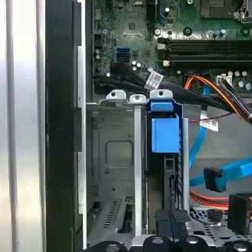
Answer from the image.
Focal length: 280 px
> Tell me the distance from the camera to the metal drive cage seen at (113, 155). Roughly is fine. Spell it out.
Three hundred sixty-eight millimetres
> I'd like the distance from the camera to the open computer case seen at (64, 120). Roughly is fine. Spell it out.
One hundred ninety-six millimetres
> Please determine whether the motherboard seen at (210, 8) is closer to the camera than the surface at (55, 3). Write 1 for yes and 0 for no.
0
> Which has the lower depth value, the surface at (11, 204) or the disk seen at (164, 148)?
The disk seen at (164, 148)
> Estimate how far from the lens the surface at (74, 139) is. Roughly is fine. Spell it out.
Two hundred one millimetres
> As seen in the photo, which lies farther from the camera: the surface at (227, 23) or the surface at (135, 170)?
The surface at (227, 23)
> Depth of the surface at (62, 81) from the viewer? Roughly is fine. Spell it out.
One hundred ninety-six millimetres
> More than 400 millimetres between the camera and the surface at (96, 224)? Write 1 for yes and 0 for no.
0
